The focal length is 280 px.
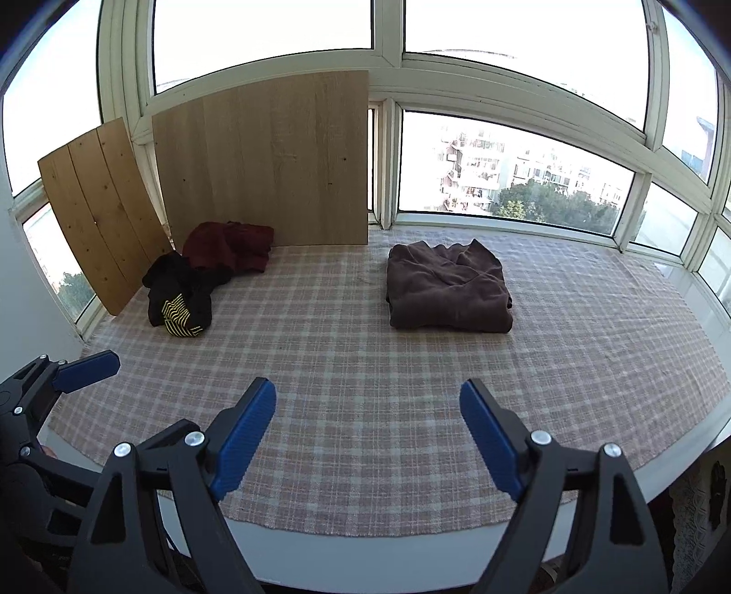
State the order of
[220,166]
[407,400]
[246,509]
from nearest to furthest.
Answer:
[246,509], [407,400], [220,166]

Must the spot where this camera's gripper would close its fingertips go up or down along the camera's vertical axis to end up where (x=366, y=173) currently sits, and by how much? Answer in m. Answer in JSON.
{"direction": "up", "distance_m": 0.333}

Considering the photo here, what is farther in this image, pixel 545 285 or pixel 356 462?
pixel 545 285

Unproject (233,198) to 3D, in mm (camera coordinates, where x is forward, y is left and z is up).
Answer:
(622, 327, 267)

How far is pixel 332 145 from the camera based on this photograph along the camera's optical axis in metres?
0.547

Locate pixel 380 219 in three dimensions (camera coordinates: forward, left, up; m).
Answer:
(0.760, -0.048, 0.236)

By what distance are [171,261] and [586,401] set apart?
0.877 metres

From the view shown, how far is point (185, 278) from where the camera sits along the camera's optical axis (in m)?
0.518

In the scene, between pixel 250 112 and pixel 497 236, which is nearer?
pixel 250 112

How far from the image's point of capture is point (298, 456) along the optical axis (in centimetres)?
33.1

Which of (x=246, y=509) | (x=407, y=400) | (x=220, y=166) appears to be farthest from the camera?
(x=220, y=166)

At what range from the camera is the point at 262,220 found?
2.171ft

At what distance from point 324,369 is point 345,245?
369mm

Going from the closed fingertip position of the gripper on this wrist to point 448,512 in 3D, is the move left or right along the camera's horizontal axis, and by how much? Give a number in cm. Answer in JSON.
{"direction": "right", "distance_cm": 10.5}

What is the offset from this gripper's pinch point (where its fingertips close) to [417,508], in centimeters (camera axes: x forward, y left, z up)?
(14.6, -6.5, -21.4)

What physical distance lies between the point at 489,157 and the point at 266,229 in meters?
0.640

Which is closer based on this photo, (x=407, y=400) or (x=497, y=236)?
(x=407, y=400)

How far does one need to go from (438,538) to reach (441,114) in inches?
32.93

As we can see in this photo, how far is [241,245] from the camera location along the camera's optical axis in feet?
1.937

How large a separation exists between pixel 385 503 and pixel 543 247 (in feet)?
2.545

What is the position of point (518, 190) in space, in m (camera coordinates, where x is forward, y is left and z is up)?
(0.719, -0.475, 0.350)

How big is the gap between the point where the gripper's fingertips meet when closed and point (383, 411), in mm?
277

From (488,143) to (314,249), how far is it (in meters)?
0.562

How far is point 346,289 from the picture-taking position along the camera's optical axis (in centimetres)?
57.4

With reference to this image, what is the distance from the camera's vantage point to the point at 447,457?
32.4 cm

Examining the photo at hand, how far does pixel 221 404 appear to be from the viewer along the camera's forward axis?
384 millimetres

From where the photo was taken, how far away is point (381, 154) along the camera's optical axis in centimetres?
63.5
